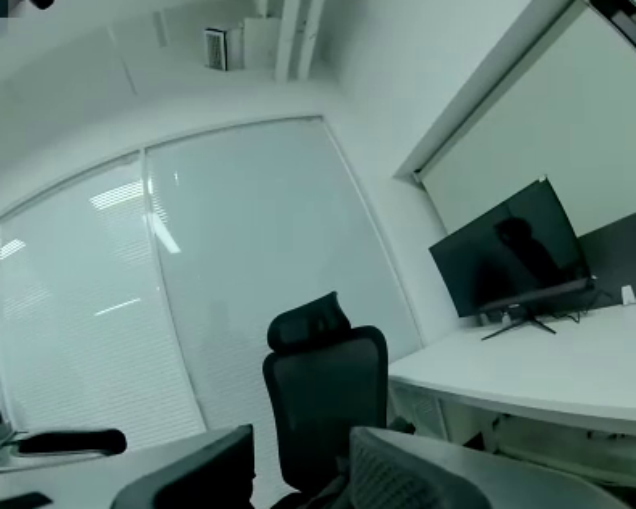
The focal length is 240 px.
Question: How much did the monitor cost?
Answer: Can't tell from the photo

Question: Tell me how far into the scene the chair at (327, 377) sits, measured from the camera. (Unit: inches)
Answer: 31.1 inches

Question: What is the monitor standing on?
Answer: A white desk

Question: Distance of the point at (412, 111) relative to the chair at (327, 377), in inches?
Answer: 59.0 inches

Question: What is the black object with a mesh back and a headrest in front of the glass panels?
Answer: It is an office chair.

